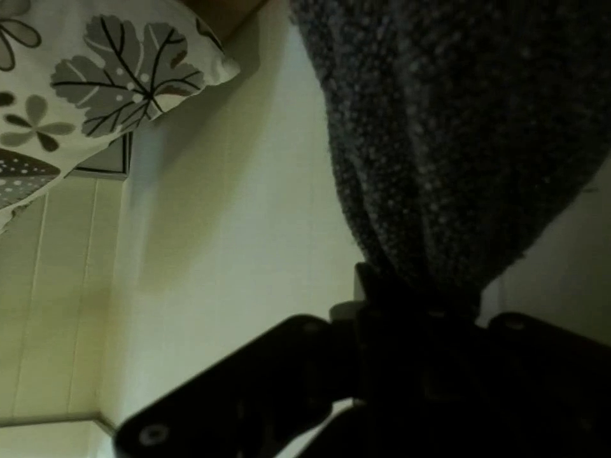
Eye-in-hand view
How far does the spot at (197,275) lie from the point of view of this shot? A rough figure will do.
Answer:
approx. 55cm
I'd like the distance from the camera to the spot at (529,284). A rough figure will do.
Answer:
approx. 23cm
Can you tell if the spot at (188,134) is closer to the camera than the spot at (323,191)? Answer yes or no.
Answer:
no
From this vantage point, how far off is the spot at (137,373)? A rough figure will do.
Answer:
approx. 70cm
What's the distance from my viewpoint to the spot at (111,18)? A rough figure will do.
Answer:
approx. 37cm
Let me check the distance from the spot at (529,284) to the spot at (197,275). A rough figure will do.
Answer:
approx. 40cm
